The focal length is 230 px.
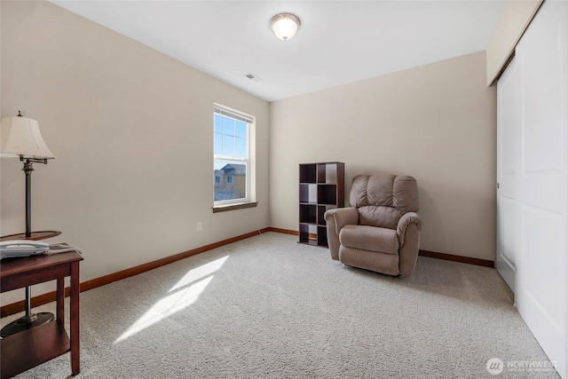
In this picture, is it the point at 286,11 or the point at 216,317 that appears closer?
the point at 216,317

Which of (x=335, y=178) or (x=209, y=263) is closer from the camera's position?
(x=209, y=263)

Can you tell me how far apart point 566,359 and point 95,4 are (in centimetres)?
401

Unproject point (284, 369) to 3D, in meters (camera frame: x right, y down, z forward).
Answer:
(0.00, 0.98, 1.25)

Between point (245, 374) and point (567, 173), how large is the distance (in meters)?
1.99

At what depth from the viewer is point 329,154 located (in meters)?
3.85

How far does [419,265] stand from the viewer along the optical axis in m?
2.76

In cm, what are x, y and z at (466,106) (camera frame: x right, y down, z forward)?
(223, -102, 282)

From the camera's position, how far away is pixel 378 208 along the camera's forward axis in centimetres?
297

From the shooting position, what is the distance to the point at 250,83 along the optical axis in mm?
3650

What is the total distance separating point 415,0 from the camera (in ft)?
6.40

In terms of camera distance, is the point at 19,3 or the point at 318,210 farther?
the point at 318,210

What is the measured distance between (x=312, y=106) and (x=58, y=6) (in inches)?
125

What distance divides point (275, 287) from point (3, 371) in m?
1.68

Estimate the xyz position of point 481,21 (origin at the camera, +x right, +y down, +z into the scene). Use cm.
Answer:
(189, -161, 221)

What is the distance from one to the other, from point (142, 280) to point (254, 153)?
260 cm

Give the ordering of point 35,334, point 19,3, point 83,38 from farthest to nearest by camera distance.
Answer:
point 83,38, point 19,3, point 35,334

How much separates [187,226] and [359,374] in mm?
2560

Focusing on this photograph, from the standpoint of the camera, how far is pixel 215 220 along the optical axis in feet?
11.4

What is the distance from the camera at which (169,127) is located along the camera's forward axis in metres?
2.84

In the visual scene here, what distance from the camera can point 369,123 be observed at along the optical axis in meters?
3.48

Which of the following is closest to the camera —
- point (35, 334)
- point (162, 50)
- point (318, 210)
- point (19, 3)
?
point (35, 334)

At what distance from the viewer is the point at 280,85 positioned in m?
3.72
